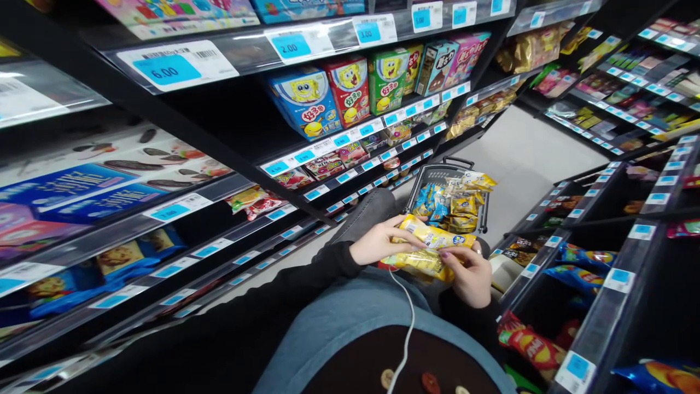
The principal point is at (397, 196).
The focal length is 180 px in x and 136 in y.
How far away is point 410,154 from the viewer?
0.95m

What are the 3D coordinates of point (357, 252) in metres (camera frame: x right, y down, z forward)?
(-0.056, 0.106, 0.249)

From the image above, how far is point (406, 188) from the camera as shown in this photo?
121.7 cm

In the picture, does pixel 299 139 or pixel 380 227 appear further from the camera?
pixel 299 139

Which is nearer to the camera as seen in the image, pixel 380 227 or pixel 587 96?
pixel 380 227

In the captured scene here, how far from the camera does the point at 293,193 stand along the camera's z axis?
53.0cm

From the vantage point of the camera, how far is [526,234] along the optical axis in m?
1.14

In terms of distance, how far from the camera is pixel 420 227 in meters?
0.28

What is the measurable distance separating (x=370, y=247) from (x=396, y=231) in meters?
0.05

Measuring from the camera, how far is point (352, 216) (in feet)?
1.82

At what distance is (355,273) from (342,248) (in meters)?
0.05

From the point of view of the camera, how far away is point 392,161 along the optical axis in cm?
82.4

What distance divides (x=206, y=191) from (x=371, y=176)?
0.61 m

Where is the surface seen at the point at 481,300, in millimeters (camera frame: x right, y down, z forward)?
(113, 186, 236)

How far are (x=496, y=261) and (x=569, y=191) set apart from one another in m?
0.95

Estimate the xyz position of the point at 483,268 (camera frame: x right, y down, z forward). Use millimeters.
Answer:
(125, 139, 254)

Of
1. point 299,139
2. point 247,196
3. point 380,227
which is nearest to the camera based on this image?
point 380,227

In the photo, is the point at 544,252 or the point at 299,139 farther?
the point at 544,252

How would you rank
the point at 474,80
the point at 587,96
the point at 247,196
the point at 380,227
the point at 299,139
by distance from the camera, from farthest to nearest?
1. the point at 587,96
2. the point at 474,80
3. the point at 247,196
4. the point at 299,139
5. the point at 380,227

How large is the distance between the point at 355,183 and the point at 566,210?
52.79 inches

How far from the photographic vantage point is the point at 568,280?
0.65m

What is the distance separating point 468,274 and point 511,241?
3.532 feet

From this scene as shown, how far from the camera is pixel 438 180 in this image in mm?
1044
